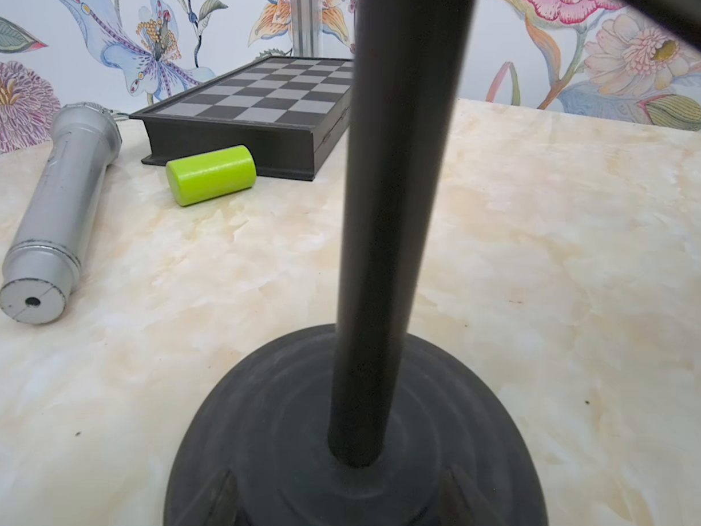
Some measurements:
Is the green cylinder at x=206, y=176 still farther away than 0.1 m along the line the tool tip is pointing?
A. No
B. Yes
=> B. Yes
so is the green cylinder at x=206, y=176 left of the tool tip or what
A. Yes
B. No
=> A. Yes
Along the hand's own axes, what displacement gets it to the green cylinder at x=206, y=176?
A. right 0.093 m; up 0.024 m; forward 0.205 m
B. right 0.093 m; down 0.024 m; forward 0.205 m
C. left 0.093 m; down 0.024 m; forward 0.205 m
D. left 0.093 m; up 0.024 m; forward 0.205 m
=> D. left 0.093 m; up 0.024 m; forward 0.205 m
